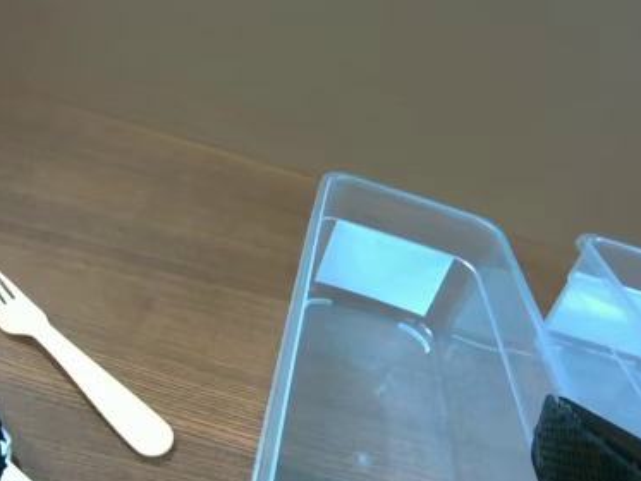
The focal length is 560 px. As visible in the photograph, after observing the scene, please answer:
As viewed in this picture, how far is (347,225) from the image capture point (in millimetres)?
411

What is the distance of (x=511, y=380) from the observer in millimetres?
335

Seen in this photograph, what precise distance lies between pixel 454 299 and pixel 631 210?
33.6cm

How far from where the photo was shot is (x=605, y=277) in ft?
1.354

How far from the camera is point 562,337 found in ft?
1.520

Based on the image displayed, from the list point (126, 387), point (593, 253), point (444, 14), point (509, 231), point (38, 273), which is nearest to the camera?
point (126, 387)

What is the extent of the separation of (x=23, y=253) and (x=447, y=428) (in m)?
0.306

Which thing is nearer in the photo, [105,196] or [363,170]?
[105,196]

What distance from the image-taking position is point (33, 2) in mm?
547

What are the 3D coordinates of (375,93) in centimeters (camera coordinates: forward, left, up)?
(58.7, -5.6, 15.4)

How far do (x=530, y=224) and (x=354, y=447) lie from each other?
1.383 feet

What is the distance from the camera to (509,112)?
592mm

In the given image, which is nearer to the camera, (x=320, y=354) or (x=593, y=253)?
(x=320, y=354)

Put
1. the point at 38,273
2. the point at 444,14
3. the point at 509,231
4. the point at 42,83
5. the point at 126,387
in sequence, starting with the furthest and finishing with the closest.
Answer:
the point at 509,231
the point at 42,83
the point at 444,14
the point at 38,273
the point at 126,387

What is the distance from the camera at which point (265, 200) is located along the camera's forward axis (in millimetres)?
550

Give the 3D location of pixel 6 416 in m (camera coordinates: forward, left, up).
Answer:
(0.266, 0.157, -0.088)

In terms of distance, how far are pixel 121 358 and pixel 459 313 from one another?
0.243 metres

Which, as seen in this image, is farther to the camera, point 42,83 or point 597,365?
point 42,83

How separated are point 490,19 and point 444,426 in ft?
1.272

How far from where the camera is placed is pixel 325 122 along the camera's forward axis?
603 mm

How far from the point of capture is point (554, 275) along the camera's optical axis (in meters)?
0.607

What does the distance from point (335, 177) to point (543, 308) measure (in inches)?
10.47

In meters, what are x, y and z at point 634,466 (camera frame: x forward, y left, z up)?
(0.074, -0.040, -0.029)
